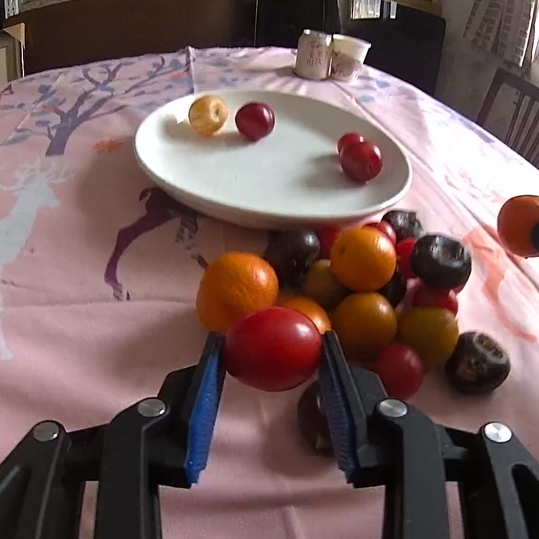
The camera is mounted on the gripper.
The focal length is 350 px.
In the depth comparison of the paper cup and the red tomato, the closer one is the red tomato.
The red tomato is approximately 1.2 inches in width.
Given the chair and the yellow fruit, the farther one from the lens is the chair.
Between the can and the white plate, the one that lies farther from the camera is the can.
